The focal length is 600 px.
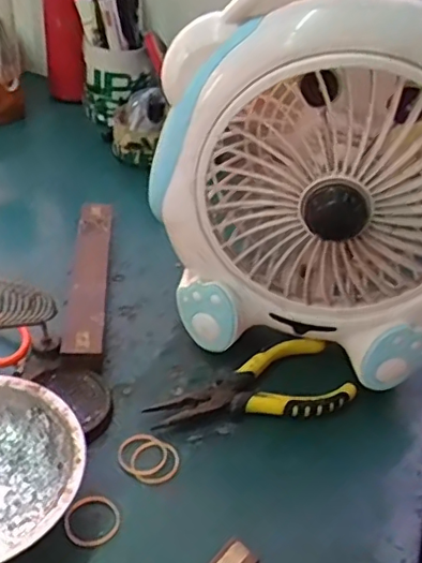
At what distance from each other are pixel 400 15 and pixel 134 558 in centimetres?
35.6

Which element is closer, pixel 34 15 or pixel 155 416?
pixel 155 416

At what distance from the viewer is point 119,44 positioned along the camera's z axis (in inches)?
26.93

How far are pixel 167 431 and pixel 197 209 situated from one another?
0.506 ft

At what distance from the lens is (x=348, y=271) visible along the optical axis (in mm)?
427

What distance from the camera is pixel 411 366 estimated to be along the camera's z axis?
442 millimetres

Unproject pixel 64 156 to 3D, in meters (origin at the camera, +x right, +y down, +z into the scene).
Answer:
(-0.183, -0.156, 0.754)

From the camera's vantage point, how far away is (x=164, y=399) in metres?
0.437

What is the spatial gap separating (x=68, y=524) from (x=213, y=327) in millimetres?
173

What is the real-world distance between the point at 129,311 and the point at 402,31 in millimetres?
289

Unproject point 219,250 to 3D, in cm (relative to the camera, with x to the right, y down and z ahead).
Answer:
(0.6, -2.2, 43.9)

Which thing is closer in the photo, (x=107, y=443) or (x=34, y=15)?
(x=107, y=443)

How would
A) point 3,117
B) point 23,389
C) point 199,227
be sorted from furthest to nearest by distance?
1. point 3,117
2. point 199,227
3. point 23,389

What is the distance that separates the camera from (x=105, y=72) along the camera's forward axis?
2.302ft

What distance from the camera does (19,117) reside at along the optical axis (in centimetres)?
74.5

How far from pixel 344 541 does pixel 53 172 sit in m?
0.590

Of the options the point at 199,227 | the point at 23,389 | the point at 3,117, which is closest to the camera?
the point at 23,389

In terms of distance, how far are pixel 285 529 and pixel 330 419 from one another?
0.307 ft

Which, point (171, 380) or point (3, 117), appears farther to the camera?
point (3, 117)

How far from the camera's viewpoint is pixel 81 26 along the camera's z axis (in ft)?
2.312

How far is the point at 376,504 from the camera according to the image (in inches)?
15.49

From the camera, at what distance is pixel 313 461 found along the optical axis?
414mm

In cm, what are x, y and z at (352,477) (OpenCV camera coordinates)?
(9.7, 13.4, 41.2)
